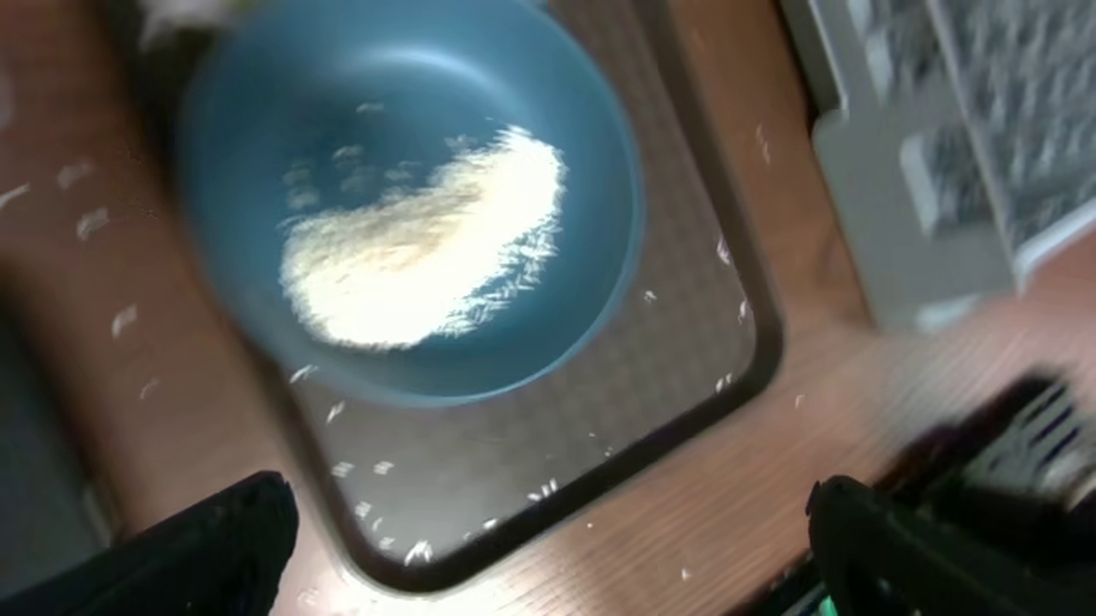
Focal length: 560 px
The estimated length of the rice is 15.1 cm.
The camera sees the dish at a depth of 30.8 cm.
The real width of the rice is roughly 7.8 cm.
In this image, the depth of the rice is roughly 28.9 cm.
